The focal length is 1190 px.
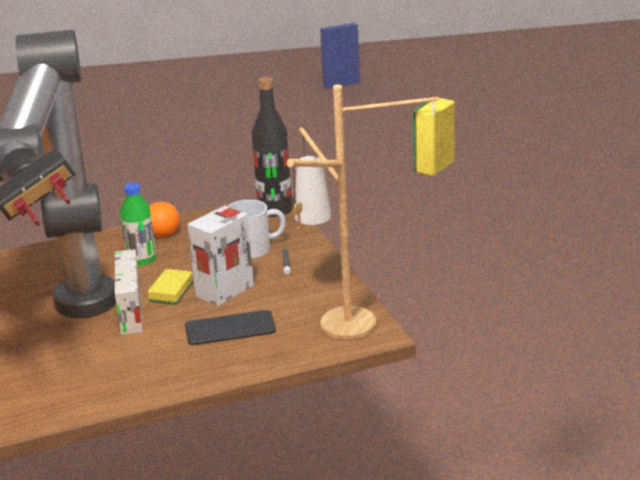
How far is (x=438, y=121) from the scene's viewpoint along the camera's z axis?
1982 millimetres

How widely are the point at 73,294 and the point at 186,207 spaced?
191.9 cm

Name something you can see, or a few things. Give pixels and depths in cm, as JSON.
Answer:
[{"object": "box", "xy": [221, 255], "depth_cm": 222.4}]

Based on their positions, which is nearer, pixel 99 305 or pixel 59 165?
pixel 59 165

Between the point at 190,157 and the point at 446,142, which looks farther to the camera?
the point at 190,157

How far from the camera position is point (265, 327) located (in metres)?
2.166

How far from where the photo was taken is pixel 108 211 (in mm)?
4158

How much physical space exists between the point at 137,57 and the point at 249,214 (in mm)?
3265

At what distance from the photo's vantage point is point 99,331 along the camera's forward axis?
7.212 ft

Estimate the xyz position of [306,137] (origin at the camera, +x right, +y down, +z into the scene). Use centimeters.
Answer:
(-2.4, -18.3, 212.9)

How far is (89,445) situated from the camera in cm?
297.7

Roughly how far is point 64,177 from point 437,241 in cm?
209.1

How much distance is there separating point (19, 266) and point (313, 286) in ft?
2.024

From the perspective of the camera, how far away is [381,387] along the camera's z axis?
10.287 feet

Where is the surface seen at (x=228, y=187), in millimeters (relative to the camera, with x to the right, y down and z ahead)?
(-329, -188, 4283)

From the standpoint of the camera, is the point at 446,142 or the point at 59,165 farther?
the point at 446,142

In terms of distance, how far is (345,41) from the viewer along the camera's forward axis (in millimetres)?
5051

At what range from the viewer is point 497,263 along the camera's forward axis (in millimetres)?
3693
